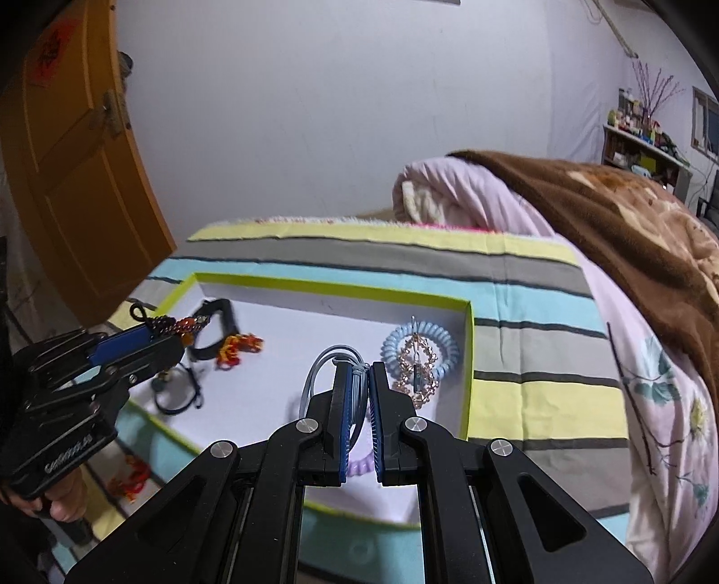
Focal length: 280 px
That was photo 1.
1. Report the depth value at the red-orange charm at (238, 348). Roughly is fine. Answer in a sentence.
The depth of the red-orange charm at (238, 348) is 9 inches.
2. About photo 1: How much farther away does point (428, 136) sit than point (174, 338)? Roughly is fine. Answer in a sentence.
Along the optical axis, point (428, 136) lies beyond point (174, 338) by 38 inches.
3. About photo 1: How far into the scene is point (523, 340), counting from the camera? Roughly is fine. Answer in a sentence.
Point (523, 340) is at a depth of 7 inches.
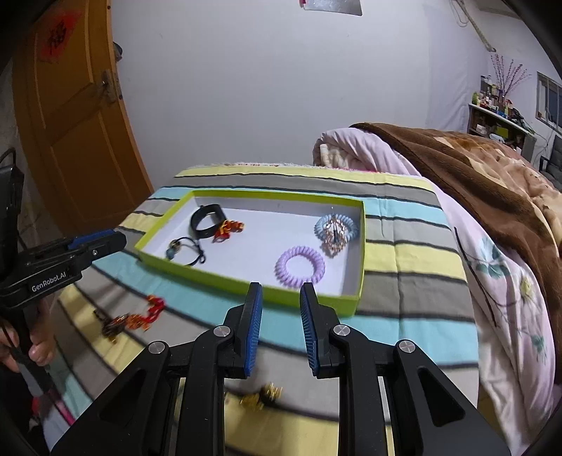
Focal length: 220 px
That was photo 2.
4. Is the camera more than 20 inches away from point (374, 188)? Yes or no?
no
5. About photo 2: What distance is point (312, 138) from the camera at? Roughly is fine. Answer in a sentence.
From where the picture was taken, point (312, 138) is about 51 inches away.
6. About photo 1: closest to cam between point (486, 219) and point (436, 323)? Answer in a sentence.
Between point (436, 323) and point (486, 219), the nearer to the camera turns out to be point (436, 323).
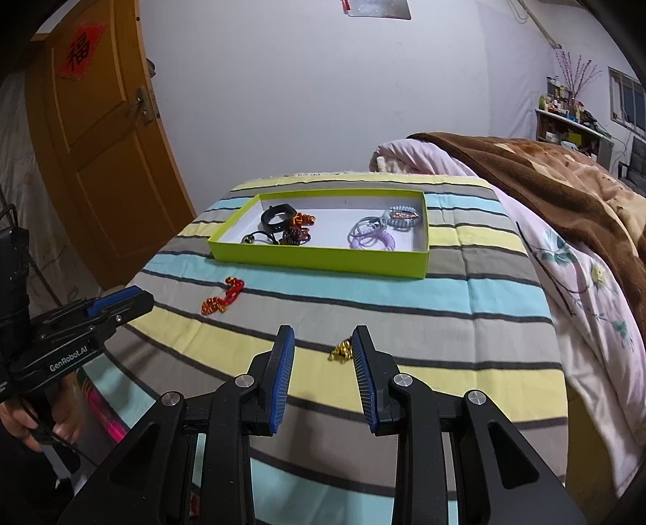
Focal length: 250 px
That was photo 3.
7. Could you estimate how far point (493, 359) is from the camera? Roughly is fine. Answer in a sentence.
The range from the camera to point (493, 359) is 6 inches.
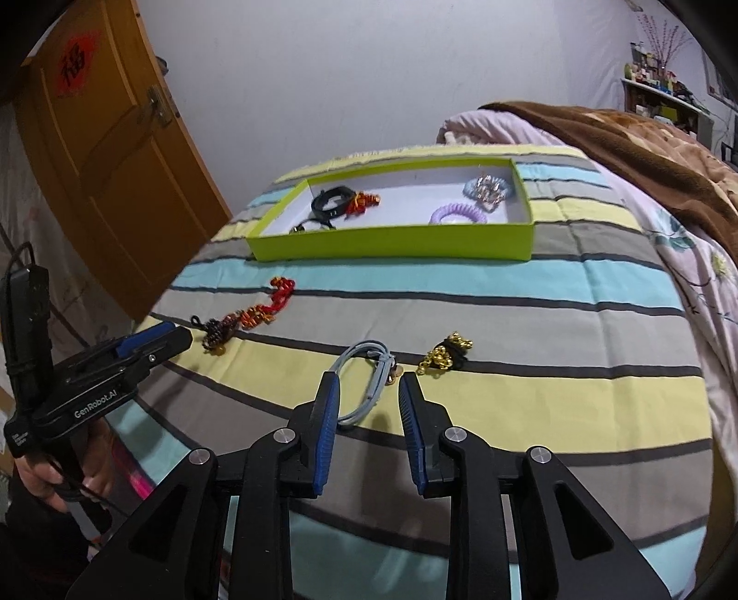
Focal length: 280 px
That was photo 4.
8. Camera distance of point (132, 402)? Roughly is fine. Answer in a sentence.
Along the camera's viewing axis, point (132, 402) is 8 inches out.
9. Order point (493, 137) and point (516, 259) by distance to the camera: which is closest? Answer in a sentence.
Comparing how far point (493, 137) and point (516, 259) are from the camera, the nearer is point (516, 259).
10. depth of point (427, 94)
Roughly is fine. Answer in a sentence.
The distance from the camera to point (427, 94) comes out to 41 inches.
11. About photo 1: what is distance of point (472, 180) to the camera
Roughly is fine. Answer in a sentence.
Measured from the camera, point (472, 180) is 18 inches away.
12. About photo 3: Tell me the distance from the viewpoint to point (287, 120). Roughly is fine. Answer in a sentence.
From the lens, point (287, 120) is about 46 inches away.
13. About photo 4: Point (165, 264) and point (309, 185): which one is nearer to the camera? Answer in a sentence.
Of point (165, 264) and point (309, 185), the camera is closer to point (309, 185).
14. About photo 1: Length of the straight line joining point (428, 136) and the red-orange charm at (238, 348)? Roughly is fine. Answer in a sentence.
The actual distance between point (428, 136) and the red-orange charm at (238, 348) is close to 50 inches.
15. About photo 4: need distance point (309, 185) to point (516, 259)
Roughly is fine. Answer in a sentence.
The vector from point (309, 185) to point (516, 259) has a length of 12 inches.
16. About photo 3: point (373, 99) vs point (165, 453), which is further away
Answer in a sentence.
Comparing point (165, 453) and point (373, 99), the more distant object is point (373, 99).
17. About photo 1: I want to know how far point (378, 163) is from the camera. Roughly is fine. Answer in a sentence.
The range from the camera to point (378, 163) is 46 inches.
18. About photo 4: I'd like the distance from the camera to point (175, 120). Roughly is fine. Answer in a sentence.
Judging by eye, point (175, 120) is 26 inches from the camera.
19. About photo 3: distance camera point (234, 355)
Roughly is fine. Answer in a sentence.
Point (234, 355) is at a depth of 8 inches.
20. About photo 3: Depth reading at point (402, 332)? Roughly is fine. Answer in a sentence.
The estimated depth of point (402, 332) from the camera is 8 inches.
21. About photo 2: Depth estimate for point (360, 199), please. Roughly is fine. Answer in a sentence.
Seen from the camera, point (360, 199) lies at a depth of 13 inches.
